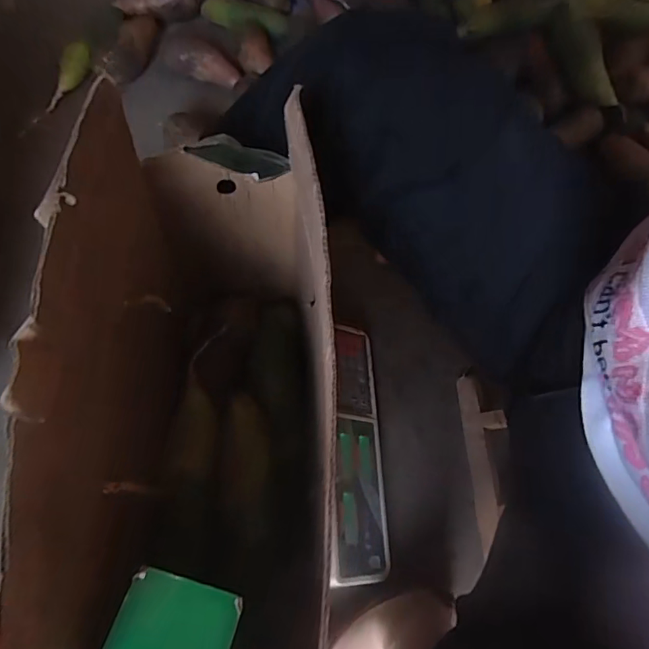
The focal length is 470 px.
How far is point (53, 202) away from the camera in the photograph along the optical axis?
246 millimetres

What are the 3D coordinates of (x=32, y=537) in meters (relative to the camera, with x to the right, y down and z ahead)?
(-0.123, 0.089, 0.199)

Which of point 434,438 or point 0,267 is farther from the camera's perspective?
point 0,267

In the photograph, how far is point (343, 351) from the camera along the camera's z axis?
0.66 metres

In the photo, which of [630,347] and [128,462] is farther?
[128,462]

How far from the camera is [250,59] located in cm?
87.1

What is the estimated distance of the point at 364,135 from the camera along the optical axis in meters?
0.37

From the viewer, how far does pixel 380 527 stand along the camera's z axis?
58.8cm

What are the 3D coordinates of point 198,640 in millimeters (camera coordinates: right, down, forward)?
(-67, 169, 254)

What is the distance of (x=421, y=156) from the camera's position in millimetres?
369

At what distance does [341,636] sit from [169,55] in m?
0.95

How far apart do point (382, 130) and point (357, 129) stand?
0.02 m

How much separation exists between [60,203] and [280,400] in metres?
0.31

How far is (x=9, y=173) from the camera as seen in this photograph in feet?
2.52

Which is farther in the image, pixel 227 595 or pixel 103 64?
pixel 103 64

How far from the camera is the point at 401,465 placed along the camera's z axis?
64.0cm

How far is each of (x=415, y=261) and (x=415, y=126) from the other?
11.4 cm

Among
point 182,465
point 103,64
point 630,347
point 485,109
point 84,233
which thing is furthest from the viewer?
point 103,64

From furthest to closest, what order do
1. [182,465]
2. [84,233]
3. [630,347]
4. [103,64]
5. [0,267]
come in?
1. [103,64]
2. [0,267]
3. [182,465]
4. [84,233]
5. [630,347]

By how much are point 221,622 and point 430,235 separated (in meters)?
0.31

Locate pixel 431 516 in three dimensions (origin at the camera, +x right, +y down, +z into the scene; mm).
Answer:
(137, 248, 611)

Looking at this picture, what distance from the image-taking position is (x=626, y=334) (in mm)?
247

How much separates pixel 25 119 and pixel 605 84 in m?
0.99
